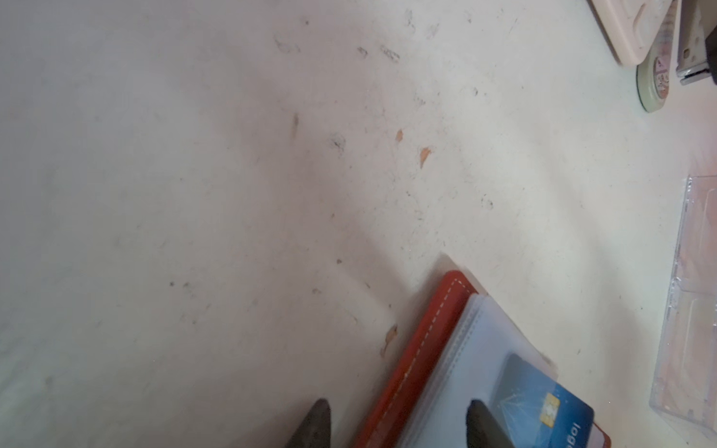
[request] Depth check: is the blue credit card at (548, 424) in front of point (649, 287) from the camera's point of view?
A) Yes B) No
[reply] A
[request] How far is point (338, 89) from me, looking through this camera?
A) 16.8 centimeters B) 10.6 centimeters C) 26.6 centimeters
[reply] B
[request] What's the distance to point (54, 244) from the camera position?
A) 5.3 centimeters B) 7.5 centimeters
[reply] B
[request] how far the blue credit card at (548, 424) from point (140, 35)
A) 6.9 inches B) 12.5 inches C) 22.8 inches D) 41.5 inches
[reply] A
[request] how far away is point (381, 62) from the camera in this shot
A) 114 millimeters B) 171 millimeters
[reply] A
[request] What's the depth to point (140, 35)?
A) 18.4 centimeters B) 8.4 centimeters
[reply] B
